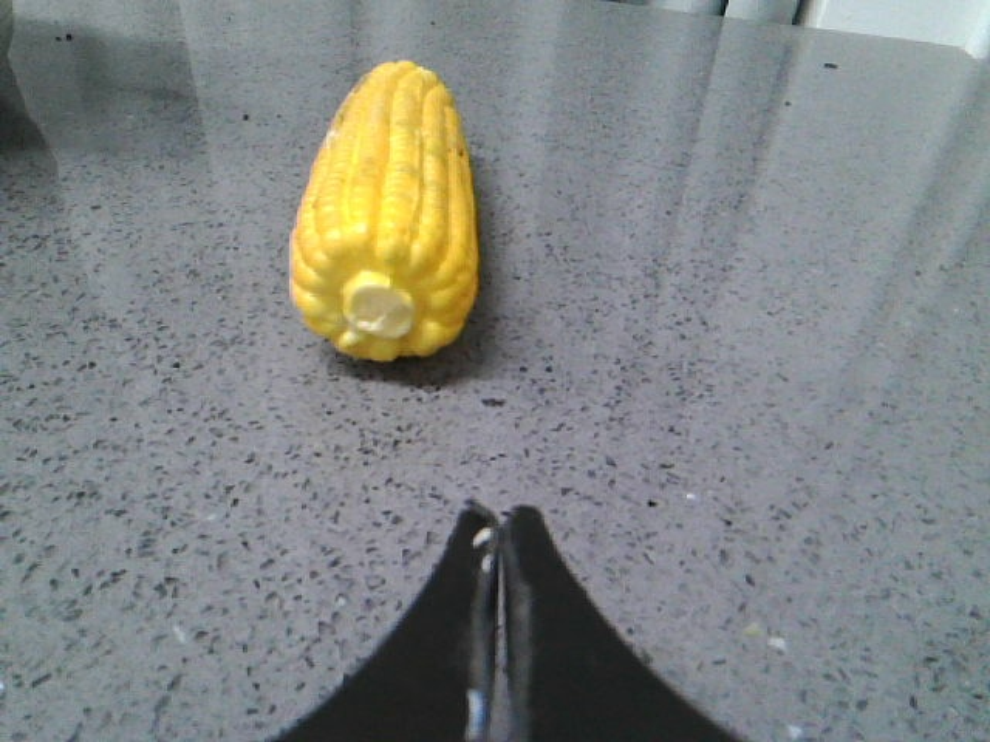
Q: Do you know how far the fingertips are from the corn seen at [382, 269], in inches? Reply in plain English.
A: I'd put it at 3.5 inches.
